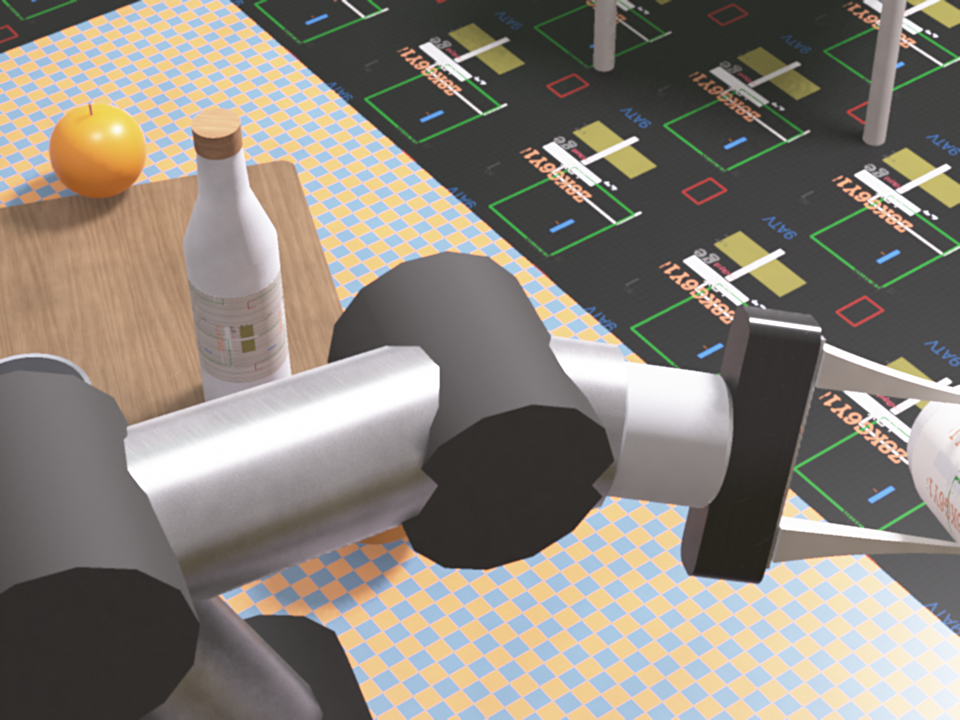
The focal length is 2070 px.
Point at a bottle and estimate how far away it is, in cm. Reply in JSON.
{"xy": [232, 267], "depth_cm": 130.7}
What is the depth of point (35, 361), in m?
1.31
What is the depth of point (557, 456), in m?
0.98
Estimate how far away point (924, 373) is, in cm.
235.0
